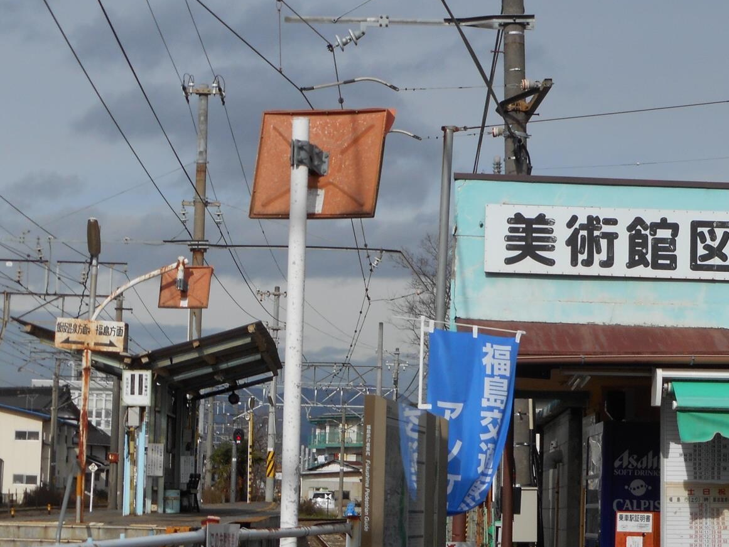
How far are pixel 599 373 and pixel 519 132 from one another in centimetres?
532

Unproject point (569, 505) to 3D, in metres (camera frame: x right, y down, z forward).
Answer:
(2.40, 2.72, 13.44)

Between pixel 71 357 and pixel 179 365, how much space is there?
15876mm

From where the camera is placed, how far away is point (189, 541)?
6.23 metres

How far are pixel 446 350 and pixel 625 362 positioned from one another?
1.54 m

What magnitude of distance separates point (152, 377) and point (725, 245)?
764 inches

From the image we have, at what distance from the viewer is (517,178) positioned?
37.1ft

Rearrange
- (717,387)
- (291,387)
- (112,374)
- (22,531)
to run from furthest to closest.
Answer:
(112,374), (22,531), (717,387), (291,387)

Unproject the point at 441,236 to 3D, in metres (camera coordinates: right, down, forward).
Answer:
(1.07, -0.52, 16.25)

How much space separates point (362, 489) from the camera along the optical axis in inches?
338

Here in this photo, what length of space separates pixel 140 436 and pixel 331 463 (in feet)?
137

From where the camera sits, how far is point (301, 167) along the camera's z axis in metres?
7.40

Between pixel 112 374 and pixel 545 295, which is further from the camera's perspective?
pixel 112 374

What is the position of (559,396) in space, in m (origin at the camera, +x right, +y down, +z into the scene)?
(2.16, 1.36, 12.73)

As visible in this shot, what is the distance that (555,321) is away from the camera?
435 inches

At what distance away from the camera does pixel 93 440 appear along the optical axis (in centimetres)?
7346

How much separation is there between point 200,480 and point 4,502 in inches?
593

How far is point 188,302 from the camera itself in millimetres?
26545

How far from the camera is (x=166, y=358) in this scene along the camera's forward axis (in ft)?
91.4

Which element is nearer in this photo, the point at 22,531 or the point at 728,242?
the point at 728,242

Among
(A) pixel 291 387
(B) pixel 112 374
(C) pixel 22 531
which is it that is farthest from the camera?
(B) pixel 112 374

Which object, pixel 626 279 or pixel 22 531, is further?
pixel 22 531

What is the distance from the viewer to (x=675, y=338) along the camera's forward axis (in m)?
10.5
